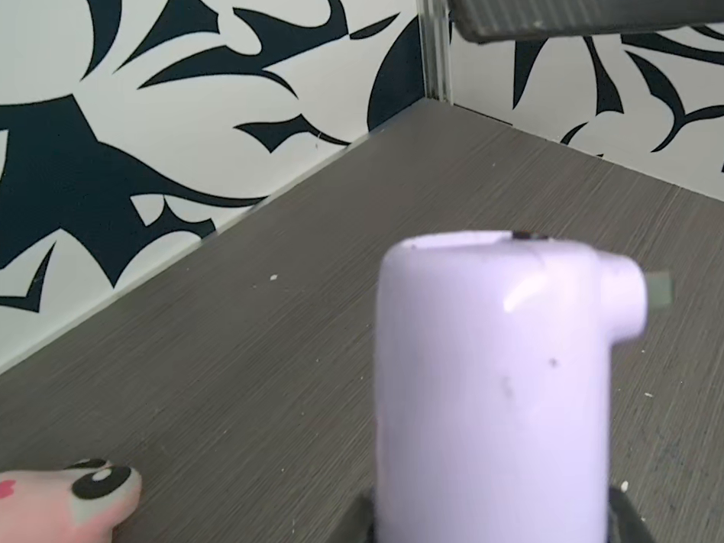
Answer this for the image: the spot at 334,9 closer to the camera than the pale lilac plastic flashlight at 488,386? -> no
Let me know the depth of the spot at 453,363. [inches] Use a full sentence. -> The range from the camera to the spot at 453,363 is 2.6 in.
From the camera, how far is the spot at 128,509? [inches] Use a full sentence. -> The spot at 128,509 lies at roughly 14.9 in from the camera.
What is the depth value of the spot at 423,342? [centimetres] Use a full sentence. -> The spot at 423,342 sits 6.7 cm from the camera.
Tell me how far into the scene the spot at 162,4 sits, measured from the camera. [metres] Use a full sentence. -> The spot at 162,4 is at a depth of 0.549 m.
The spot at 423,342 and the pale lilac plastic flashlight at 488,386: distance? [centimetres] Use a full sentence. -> The estimated distance from the pale lilac plastic flashlight at 488,386 to the spot at 423,342 is 1.0 cm.
